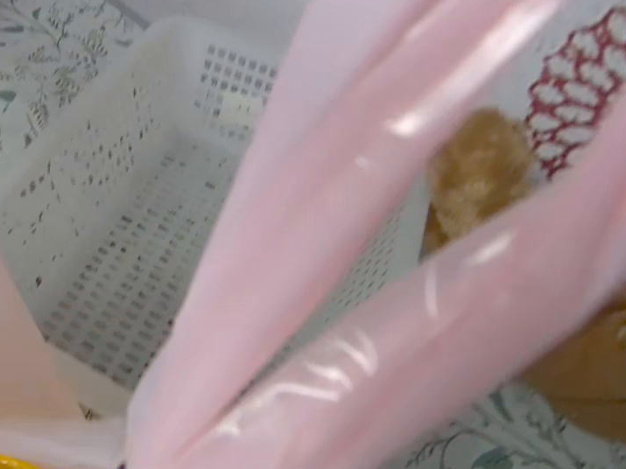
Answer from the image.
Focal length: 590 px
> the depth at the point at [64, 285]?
About 431 millimeters.
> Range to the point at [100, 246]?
About 466 millimeters.
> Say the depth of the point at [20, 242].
About 377 millimeters.
